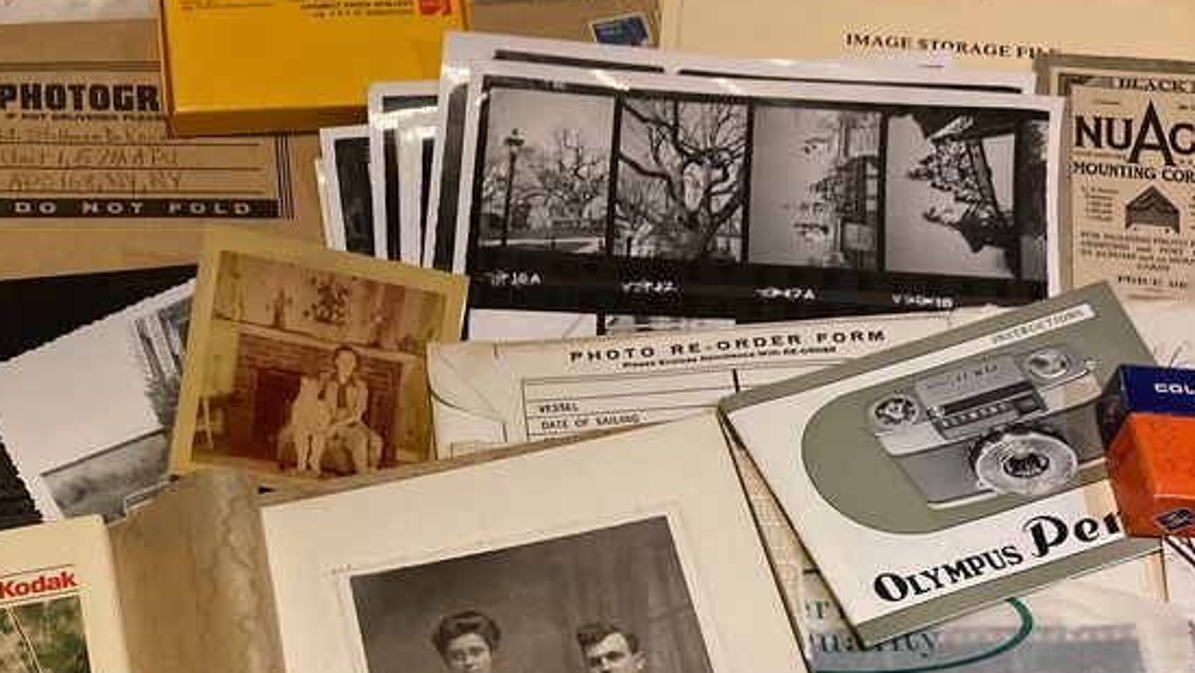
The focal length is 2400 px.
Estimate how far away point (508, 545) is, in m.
0.633
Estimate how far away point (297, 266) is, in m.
0.673
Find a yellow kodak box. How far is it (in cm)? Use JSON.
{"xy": [297, 46], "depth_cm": 69.9}
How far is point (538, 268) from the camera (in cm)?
68.8
